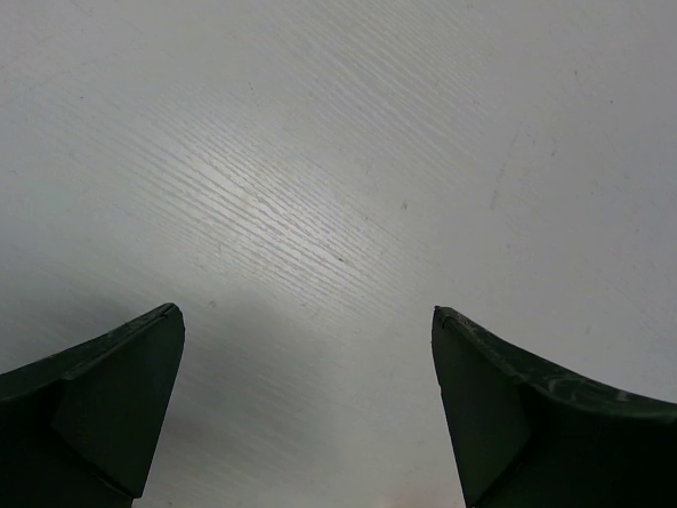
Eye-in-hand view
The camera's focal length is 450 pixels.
**Question:** camera to the point at 155,283 distance pls
Measure in mm. Reply in plain English.
**Answer:** Its depth is about 220 mm.

**Question:** Depth ordering question: the point at 81,94 in front of the point at 622,293 relative to the camera? Yes or no?
**Answer:** yes

**Question:** Of the two, the point at 657,182 and the point at 43,70, which one is farther back? Reply in plain English.
**Answer:** The point at 657,182 is further.

**Question:** What's the spatial distance between the point at 622,293 and the point at 43,70? Measure in mm. Reply in plain English.
**Answer:** About 384 mm, straight-line.

**Question:** Taking depth into account, what's the distance between the point at 81,94 and the point at 23,393? Measure in mm. Reply in plain English.
**Answer:** I get 185 mm.

**Question:** Give me the range from the camera to the point at 23,393. Measure in mm. Reply in plain English.
**Answer:** 71 mm from the camera.

